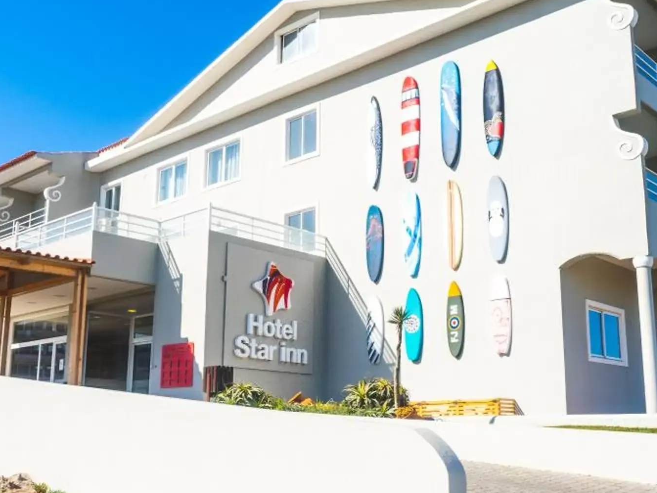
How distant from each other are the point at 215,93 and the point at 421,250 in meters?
10.6

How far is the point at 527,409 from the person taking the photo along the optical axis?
706 inches

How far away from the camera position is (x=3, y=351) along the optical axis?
71.3 ft

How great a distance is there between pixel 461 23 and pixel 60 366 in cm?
1444

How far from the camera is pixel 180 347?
20435 millimetres

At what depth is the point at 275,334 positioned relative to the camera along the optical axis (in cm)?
2129

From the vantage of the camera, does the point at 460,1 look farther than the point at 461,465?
Yes

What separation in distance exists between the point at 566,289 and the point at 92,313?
13848mm

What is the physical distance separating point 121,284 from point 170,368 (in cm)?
277

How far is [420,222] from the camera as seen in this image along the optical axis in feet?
69.0

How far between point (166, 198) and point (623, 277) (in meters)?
15.4

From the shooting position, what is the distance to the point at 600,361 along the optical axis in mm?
19102

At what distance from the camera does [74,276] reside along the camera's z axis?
20301 millimetres

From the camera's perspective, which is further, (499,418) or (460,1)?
(460,1)

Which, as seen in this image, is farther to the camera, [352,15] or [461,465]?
[352,15]

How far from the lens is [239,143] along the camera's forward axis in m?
26.9

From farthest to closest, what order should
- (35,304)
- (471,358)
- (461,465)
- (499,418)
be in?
(35,304), (471,358), (499,418), (461,465)

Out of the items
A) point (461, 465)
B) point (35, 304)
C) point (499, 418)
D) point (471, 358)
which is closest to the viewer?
point (461, 465)

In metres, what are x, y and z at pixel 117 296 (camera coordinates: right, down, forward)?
(-5.71, 1.37, 23.79)

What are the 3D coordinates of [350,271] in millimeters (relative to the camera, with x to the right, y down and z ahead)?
(596, 658, 22460)

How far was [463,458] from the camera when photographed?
14.7 metres

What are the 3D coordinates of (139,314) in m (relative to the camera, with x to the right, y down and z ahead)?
(-5.21, 1.90, 24.20)

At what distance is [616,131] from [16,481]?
13.1 metres
